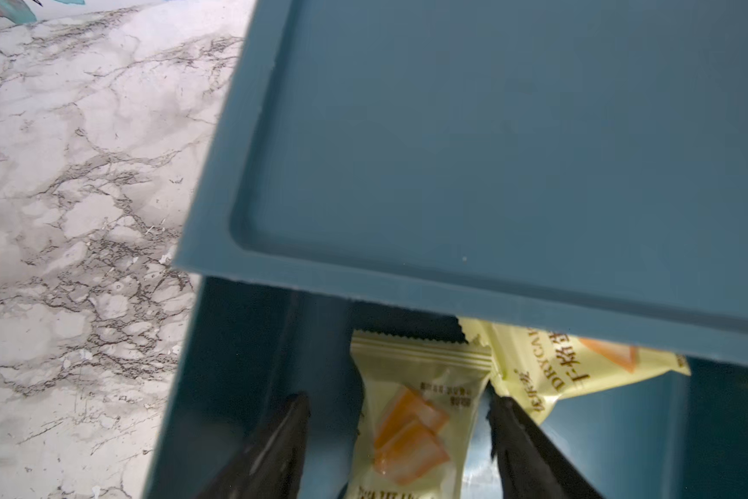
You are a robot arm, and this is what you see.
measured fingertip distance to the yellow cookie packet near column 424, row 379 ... 1.6 cm
